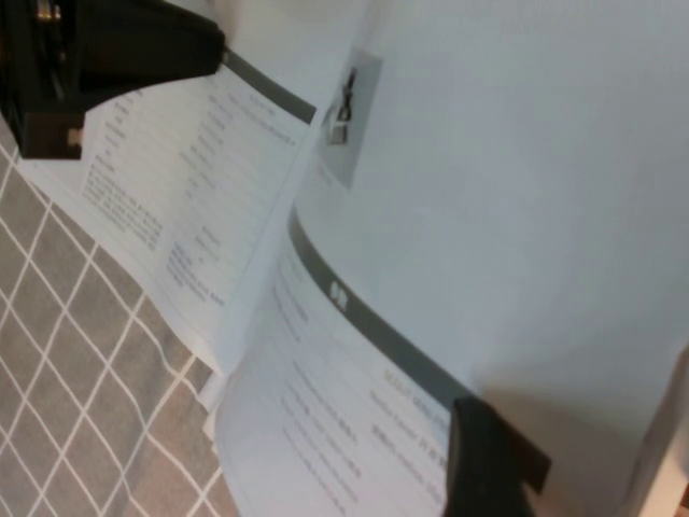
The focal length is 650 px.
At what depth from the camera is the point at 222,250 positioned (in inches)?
11.97

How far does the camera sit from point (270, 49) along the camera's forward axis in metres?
0.27

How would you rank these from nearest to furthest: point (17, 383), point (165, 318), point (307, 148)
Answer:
point (307, 148) < point (165, 318) < point (17, 383)

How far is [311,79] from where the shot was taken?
262 mm

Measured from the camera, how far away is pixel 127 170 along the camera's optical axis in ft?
1.14

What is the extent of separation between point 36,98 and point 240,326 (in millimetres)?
133

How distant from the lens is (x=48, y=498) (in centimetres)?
42.3

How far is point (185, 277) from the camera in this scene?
1.061ft

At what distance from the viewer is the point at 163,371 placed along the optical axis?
1.140 feet

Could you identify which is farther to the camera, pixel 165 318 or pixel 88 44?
pixel 165 318

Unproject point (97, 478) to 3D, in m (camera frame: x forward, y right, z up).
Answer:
(0.391, -0.145, -0.122)

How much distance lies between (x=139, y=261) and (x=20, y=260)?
0.402ft

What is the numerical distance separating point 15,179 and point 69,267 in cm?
7.7

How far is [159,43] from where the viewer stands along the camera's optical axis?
26.1 centimetres

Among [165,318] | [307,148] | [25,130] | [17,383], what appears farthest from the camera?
[17,383]

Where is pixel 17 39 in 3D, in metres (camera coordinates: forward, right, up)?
(0.216, -0.107, 0.077)

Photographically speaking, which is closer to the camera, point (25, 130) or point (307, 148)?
point (25, 130)

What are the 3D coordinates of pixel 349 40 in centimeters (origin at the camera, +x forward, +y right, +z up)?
(25.0, 0.2, 8.9)

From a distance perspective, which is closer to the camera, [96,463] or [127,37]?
[127,37]

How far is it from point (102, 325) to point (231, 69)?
17.3cm

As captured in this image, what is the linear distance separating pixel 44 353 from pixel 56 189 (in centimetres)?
10.5

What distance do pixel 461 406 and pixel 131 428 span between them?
297 millimetres

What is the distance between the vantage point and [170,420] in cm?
34.6
